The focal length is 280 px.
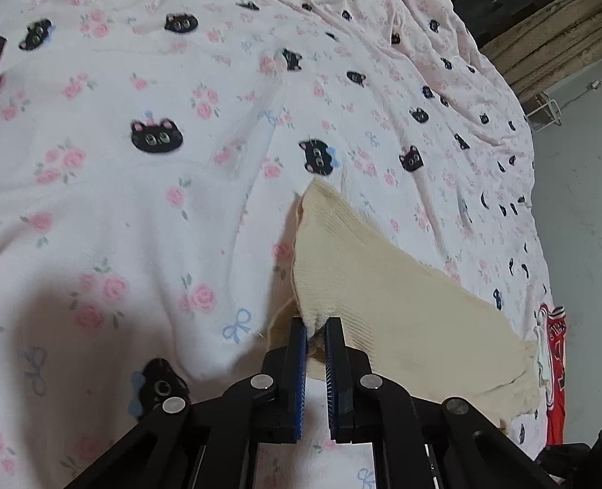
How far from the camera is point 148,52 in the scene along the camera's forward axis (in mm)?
144

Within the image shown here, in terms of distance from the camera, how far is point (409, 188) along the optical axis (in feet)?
0.86

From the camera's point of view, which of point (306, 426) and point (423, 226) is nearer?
point (306, 426)

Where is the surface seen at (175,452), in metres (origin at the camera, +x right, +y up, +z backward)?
(-0.030, -0.048, -0.048)

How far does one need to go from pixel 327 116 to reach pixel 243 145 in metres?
0.12

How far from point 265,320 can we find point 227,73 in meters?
0.18

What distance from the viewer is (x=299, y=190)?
179 mm

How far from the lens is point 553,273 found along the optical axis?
3.602 feet

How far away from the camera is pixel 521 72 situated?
1.22 meters

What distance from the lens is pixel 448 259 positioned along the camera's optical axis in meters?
0.25

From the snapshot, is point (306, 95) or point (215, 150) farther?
point (306, 95)

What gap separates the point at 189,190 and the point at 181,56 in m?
0.13

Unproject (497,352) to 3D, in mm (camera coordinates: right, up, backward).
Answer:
(218, -118, -241)

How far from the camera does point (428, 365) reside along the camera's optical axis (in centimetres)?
17.3

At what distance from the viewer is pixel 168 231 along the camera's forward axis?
112mm

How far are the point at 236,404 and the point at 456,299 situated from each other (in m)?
0.22

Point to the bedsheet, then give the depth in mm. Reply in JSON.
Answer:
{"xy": [149, 229], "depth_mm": 108}

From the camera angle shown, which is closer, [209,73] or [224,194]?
[224,194]
